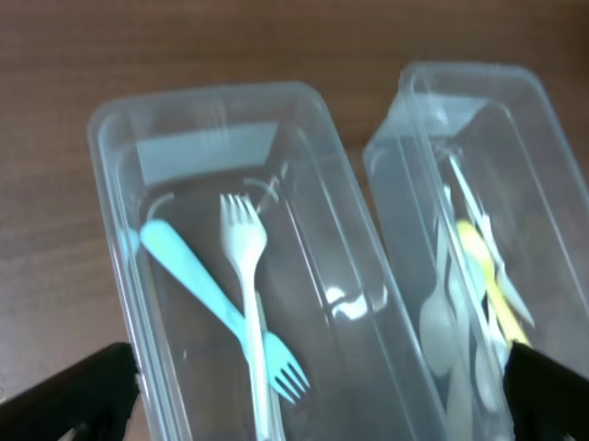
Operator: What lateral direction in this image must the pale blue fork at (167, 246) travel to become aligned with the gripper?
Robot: right
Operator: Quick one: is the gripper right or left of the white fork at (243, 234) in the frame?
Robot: right
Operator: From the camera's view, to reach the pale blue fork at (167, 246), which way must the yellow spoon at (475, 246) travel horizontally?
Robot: left
